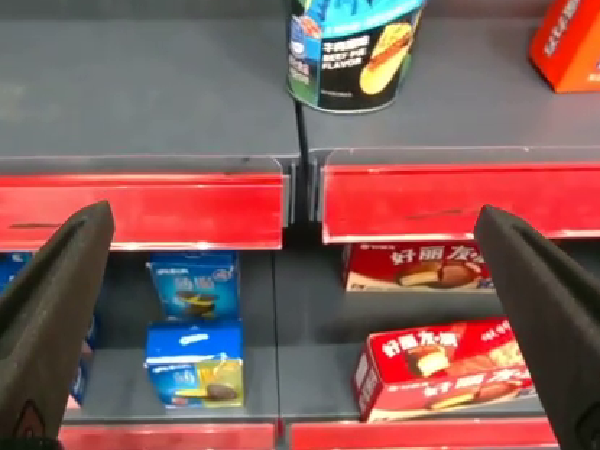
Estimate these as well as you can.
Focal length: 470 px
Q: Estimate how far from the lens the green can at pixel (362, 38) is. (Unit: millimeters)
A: Around 227 millimeters
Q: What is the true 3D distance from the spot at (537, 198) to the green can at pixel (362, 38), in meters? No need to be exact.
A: Around 0.12 meters
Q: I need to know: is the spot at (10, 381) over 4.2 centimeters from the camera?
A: Yes
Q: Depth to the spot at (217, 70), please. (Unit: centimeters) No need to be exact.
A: Around 28 centimeters
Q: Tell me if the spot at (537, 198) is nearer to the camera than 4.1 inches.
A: No
